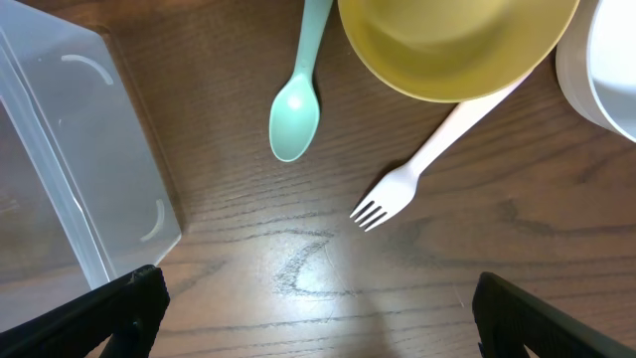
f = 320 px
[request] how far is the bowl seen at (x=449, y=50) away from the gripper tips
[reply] About 7.1 in
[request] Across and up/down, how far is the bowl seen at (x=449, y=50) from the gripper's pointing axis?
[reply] Right: 3.3 in / up: 2.4 in
